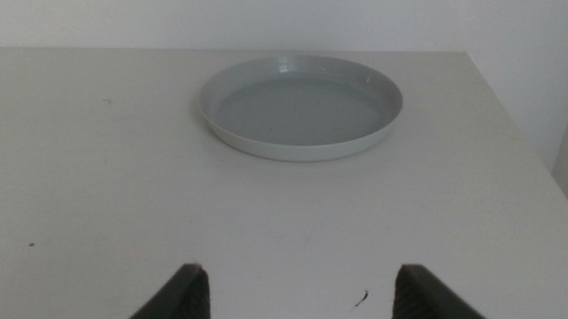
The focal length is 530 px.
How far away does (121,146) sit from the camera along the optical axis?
1.472ft

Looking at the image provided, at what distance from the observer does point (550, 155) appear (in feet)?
2.344

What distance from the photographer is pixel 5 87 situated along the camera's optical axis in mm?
544

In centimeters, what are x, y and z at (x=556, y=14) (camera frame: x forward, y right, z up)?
(61.1, 30.7, 16.3)

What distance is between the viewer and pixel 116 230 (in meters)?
0.355

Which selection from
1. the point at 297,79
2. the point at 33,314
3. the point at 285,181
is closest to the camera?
the point at 33,314

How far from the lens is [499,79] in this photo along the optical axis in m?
0.655

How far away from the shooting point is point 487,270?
32.7 cm

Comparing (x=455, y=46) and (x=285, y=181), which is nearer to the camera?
(x=285, y=181)

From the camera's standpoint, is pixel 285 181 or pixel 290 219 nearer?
pixel 290 219

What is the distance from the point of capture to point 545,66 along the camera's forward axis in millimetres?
645

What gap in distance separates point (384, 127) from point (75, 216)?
0.247m

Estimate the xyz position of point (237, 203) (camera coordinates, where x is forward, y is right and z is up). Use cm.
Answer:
(38.1, -3.4, -3.2)

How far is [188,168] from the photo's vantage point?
16.53 inches

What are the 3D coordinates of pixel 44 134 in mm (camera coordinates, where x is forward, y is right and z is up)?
(463, -212, 22)

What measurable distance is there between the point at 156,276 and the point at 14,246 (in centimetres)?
10.0

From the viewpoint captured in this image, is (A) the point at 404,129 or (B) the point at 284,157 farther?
(A) the point at 404,129

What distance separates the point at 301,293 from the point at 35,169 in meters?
0.243

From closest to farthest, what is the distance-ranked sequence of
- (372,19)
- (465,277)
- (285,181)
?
(465,277) < (285,181) < (372,19)

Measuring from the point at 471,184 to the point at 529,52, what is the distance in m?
0.311

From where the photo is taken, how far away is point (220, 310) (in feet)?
0.974

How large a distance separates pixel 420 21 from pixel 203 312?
57.0 centimetres

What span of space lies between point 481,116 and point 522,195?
4.86 inches
